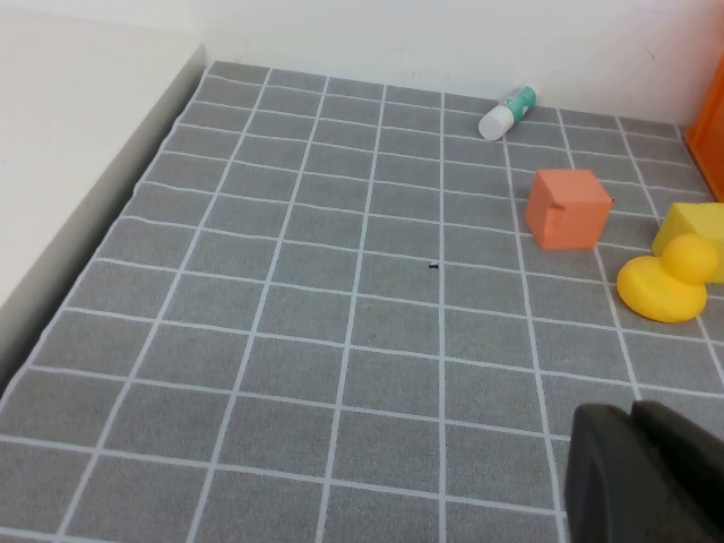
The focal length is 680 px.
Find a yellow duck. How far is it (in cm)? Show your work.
Pixel: (662, 287)
Edges: (660, 256), (691, 318)
Size in the image = √((691 − 660)² + (318 − 256)²) = 69 px
True size ≈ 3.7 cm
Distance from the camera = focal length × true size / size in the image = 680 × 3.7 / 69 = 36.5 cm
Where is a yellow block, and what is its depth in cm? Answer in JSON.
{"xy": [703, 220], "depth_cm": 39.8}
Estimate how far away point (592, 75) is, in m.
0.559
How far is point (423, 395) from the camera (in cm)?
32.7
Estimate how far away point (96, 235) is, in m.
0.411
